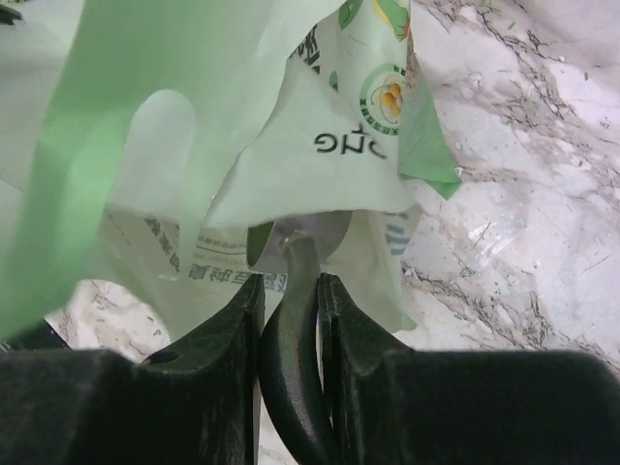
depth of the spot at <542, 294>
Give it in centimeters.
30 centimeters
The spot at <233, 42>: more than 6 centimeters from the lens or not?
yes
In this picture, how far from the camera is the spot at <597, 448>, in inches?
1 inch
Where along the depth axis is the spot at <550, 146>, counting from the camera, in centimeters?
29 centimeters
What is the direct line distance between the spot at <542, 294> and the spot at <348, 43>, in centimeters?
24 centimeters
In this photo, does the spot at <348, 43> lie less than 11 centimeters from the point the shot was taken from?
no
